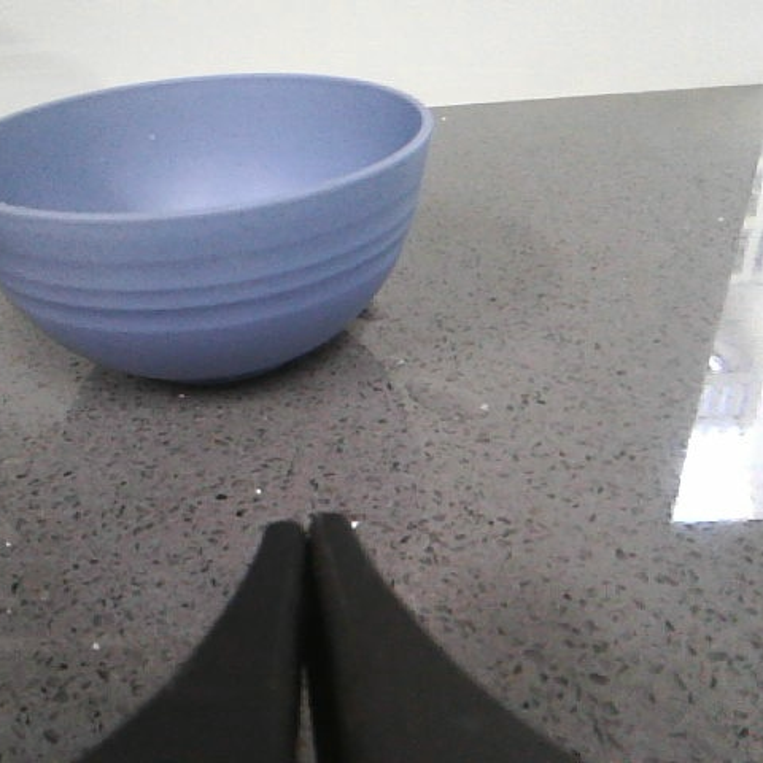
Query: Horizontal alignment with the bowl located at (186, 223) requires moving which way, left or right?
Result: left
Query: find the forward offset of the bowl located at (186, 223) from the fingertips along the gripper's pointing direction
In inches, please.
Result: 3.2in
